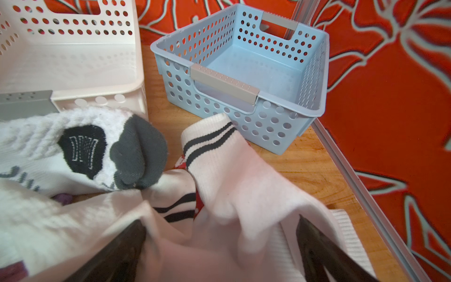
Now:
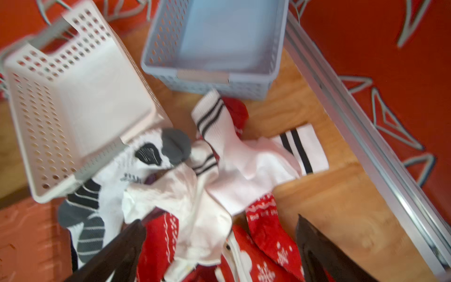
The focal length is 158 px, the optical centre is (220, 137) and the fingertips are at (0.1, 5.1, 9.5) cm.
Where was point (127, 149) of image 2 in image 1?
[51, 115]
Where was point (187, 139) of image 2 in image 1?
[164, 148]
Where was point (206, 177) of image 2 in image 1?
[169, 227]
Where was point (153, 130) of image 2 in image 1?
[118, 109]
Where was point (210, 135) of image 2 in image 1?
[200, 164]
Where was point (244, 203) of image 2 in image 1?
out of view
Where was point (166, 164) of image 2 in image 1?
[106, 179]
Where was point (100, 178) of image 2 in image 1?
out of view
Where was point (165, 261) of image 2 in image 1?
out of view
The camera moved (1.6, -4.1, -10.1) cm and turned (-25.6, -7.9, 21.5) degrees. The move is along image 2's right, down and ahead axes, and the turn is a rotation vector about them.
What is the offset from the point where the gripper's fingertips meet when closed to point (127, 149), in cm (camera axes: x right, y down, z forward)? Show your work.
Match in image 1: (51, 115)
Lens distortion: small
Without the rotation = (51, 115) rotated by (25.6, 7.9, -21.5) degrees = (73, 105)
Parallax in x = 73 - 127 = -54 px
Pixels from centre = 73 - 220 = -147 px
Depth = (focal length × move right - pixels from centre × move ahead) / parallax = (158 × 1.6 - (-147) × (-10.1)) / (-54) = (252.8 - 1484.7) / (-54) = -1231.9 / (-54) = 22.8 cm
Right of the camera = (x - centre x) × depth / focal length = (127 - 220) × 22.8 / 158 = -13.4 cm
Down from the camera = (y - centre y) × depth / focal length = (149 - 137) × 22.8 / 158 = 1.7 cm
From the fingertips = (right, down, depth) - fingertips = (-13.4, 1.7, 22.8) - (0.1, 5.1, 9.5) = (-13.5, -3.4, 13.3) cm
Between the fingers? no
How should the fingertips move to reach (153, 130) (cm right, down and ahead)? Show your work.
Match in image 1: (118, 109)
Lens distortion: small
Without the rotation = (118, 109) rotated by (25.6, 7.9, -21.5) degrees = (119, 74)
Parallax in y = 74 - 130 = -56 px
Pixels from centre = 74 - 137 = -63 px
Depth = (focal length × move down - pixels from centre × move ahead) / parallax = (158 × (-4.1) - (-63) × (-10.1)) / (-56) = (-647.8 - 636.3) / (-56) = -1284.1 / (-56) = 22.9 cm
Right of the camera = (x - centre x) × depth / focal length = (153 - 220) × 22.9 / 158 = -9.7 cm
Down from the camera = (y - centre y) × depth / focal length = (130 - 137) × 22.9 / 158 = -1.0 cm
From the fingertips = (right, down, depth) - fingertips = (-9.7, -1.0, 22.9) - (0.1, 5.1, 9.5) = (-9.8, -6.1, 13.4) cm
Between the fingers? no
